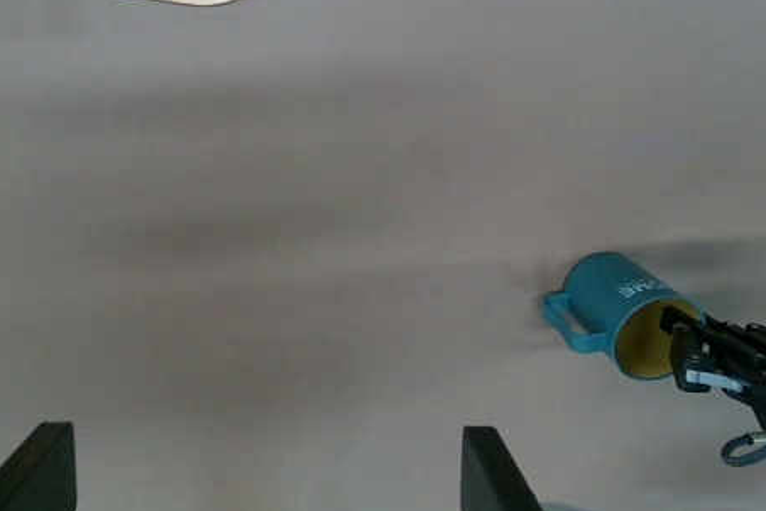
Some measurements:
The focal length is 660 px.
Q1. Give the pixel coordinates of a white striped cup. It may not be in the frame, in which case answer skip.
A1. skip

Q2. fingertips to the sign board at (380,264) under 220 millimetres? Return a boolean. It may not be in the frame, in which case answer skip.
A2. skip

